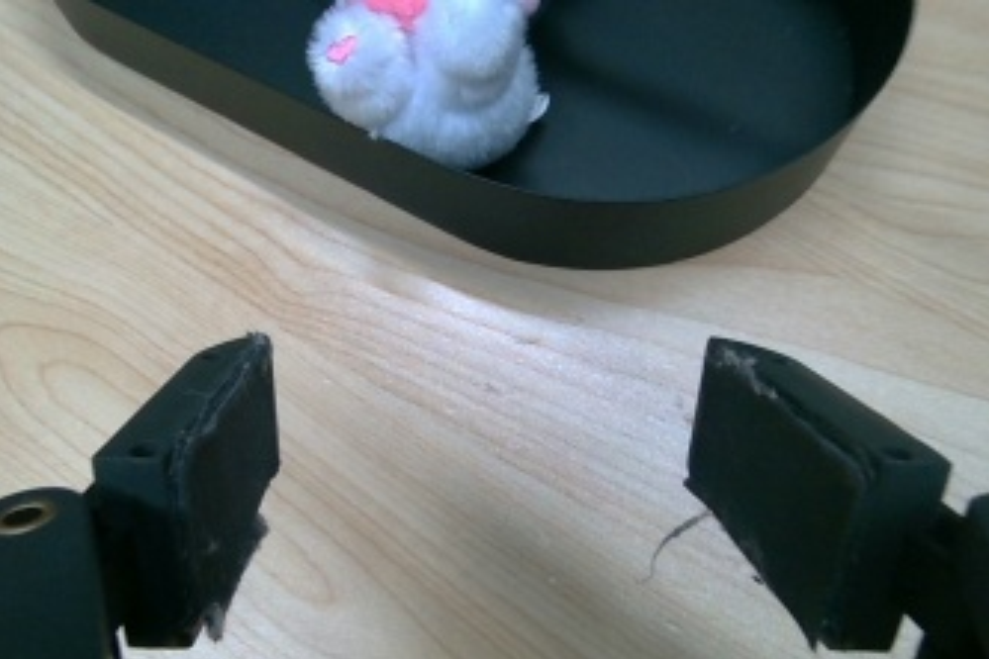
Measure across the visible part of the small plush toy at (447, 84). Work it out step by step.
True size ≈ 5.4 cm
Edges: (316, 84), (536, 84)
Size in pixels = 536 - 316 = 220 px
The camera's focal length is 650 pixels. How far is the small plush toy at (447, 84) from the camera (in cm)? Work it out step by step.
Depth = focal length × true size / size in pixels = 650 × 5.4 / 220 = 16.0 cm
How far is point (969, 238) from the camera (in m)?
0.164
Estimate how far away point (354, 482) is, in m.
0.154
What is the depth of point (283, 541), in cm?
15.0
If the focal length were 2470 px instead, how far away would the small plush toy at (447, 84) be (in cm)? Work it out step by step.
Depth = focal length × true size / size in pixels = 2470 × 5.4 / 220 = 60.6 cm
